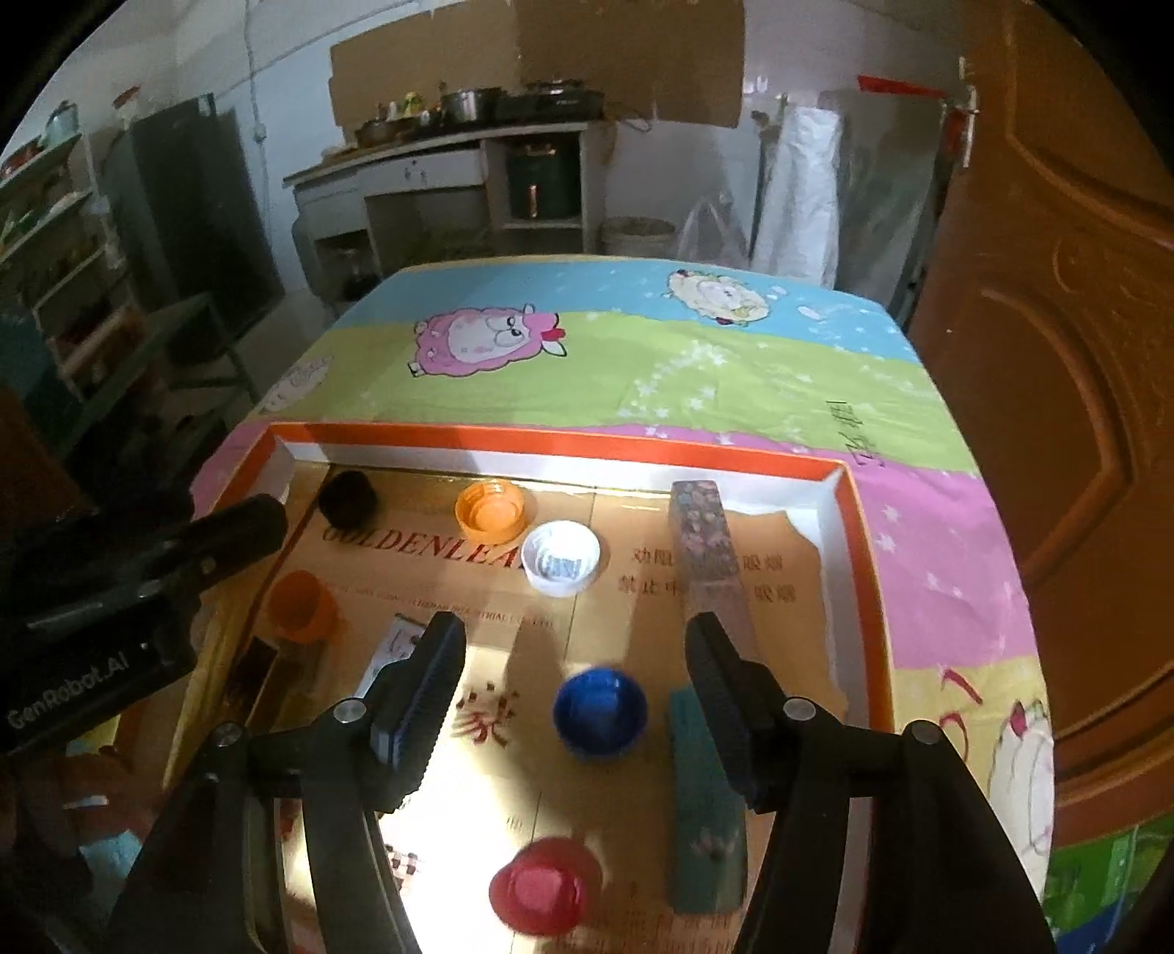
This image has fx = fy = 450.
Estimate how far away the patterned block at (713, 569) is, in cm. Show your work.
Actual size ≈ 2.2 cm
Edges: (680, 578), (739, 564)
Size in the image = √((739 − 680)² + (578 − 564)²) = 61 px
Depth = focal length × actual size ÷ size in the image = 450 × 2.2 ÷ 61 = 16.2 cm
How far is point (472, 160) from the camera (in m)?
1.115
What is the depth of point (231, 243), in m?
1.637
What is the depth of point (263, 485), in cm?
20.9
